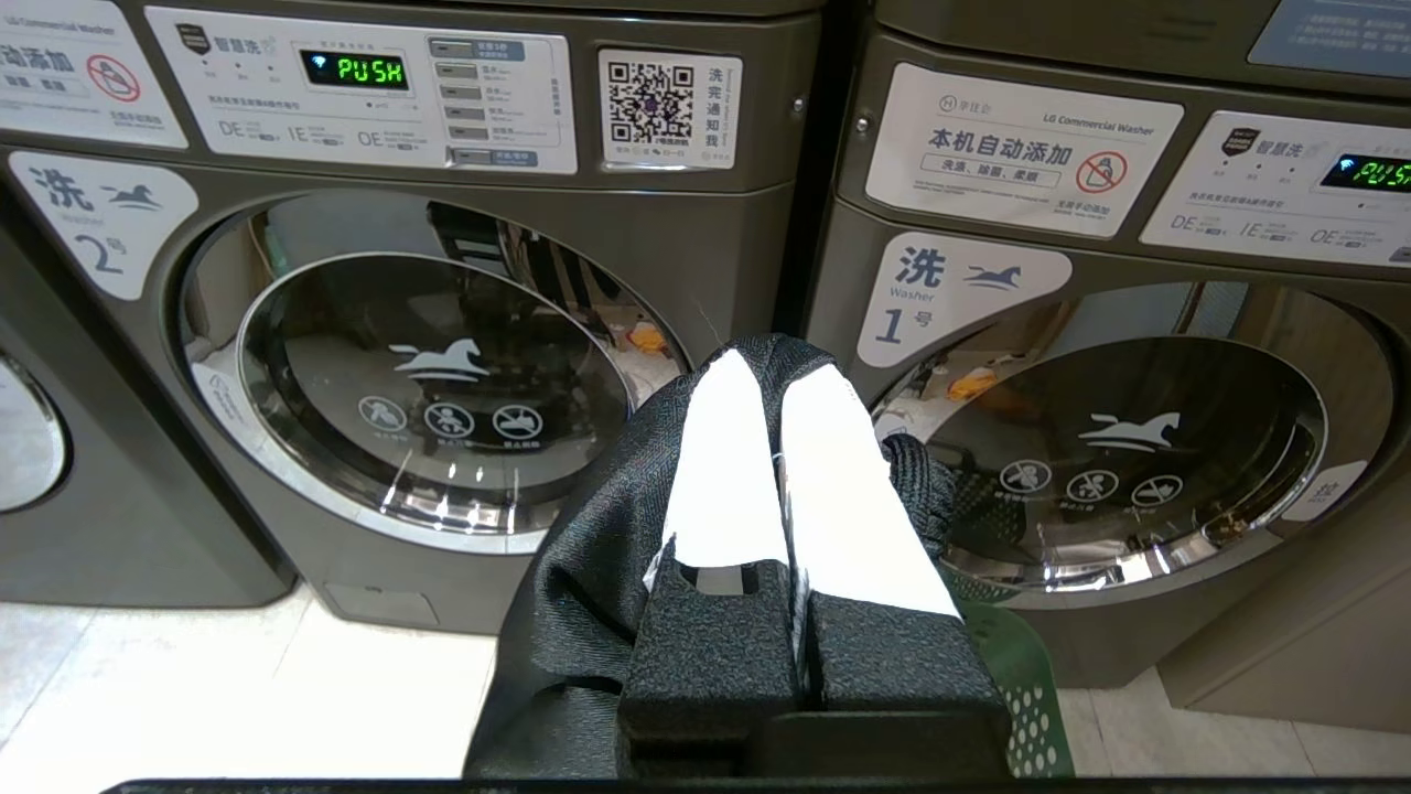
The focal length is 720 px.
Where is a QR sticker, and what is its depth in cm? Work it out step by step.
Position in the image: (668, 92)
Edge pixels: (602, 106), (737, 114)
Apparent size = sqrt((737 - 602)**2 + (114 - 106)**2) = 135 px
True size ~ 9.8 cm
Distance = focal length * true size / apparent size = 720 * 9.8 / 135 = 52.3 cm
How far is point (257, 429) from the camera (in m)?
0.791
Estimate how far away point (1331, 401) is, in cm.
69.3
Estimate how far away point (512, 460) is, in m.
0.839
